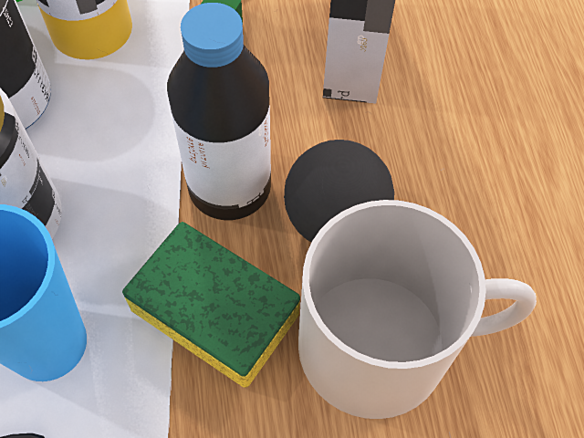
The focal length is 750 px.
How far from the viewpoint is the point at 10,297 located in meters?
0.420

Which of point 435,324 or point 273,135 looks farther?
point 273,135

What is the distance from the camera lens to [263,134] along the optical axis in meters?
0.421

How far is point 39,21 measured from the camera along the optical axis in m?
0.556

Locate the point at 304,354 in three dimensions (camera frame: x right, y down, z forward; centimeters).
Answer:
(0.7, 7.5, 41.3)

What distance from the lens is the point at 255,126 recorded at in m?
0.406

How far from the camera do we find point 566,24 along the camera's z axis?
566 mm

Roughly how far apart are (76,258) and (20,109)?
0.108m

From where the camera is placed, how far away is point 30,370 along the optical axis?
0.400 metres

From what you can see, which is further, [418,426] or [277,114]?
[277,114]

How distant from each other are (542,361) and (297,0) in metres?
0.318

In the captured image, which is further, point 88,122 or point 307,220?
point 88,122

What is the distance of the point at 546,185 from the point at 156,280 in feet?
0.862

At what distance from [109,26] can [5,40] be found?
9.3 cm

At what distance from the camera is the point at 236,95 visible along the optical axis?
38.3cm

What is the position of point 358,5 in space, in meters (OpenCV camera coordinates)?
(0.039, -0.127, 0.446)

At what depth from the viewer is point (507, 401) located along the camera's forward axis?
1.409 feet

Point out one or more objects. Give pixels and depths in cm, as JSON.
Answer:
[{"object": "ball", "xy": [333, 183], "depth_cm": 42.1}, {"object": "cup", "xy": [51, 313], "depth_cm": 35.8}]
